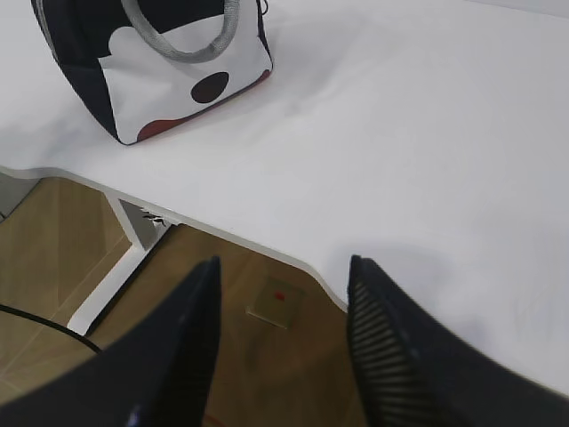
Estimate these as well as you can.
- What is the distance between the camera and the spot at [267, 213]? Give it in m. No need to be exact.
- Measured from the camera, the spot at [267, 213] is 0.45 metres away.
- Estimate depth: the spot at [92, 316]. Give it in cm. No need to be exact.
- The estimated depth of the spot at [92, 316] from the camera is 125 centimetres.
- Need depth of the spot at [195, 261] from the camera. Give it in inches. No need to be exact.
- In camera coordinates, the spot at [195, 261] has a depth of 55 inches.
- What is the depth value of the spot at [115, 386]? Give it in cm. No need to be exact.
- Measured from the camera, the spot at [115, 386] is 7 centimetres away.
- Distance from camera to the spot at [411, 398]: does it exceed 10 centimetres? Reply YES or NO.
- NO
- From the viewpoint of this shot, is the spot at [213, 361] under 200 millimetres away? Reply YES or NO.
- YES
